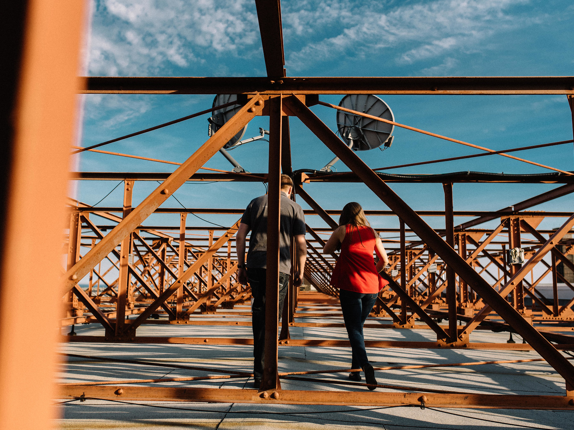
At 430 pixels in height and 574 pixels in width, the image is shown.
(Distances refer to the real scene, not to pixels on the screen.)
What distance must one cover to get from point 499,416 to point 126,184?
574cm

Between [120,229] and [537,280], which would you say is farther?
[537,280]

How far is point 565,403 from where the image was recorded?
309cm

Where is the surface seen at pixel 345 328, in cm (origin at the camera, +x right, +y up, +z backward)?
(144, -283, -1001)

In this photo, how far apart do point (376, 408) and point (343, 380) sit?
68cm

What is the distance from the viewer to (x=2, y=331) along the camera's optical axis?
22.7 inches

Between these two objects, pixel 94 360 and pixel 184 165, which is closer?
pixel 184 165

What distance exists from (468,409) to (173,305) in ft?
51.0

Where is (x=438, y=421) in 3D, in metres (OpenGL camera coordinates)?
(1.13, -1.55, -3.05)

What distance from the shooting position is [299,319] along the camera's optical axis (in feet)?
39.4

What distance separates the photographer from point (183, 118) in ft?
13.3

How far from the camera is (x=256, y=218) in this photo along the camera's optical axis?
3.87m

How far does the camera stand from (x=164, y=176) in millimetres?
6467

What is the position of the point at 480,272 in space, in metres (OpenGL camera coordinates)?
(8.00, -2.38, -16.82)

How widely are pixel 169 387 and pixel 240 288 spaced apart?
19498 mm

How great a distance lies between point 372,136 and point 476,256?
5.68 m

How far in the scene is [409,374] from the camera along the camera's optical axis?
15.0 ft

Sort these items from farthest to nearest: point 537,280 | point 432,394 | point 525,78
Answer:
point 537,280 > point 525,78 > point 432,394

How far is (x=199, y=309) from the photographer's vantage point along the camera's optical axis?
15.6 meters

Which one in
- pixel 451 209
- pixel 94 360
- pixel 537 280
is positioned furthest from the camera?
pixel 537 280

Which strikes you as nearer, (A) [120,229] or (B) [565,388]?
(A) [120,229]

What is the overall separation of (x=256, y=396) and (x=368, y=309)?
62.4 inches

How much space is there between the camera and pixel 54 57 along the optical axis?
64 cm
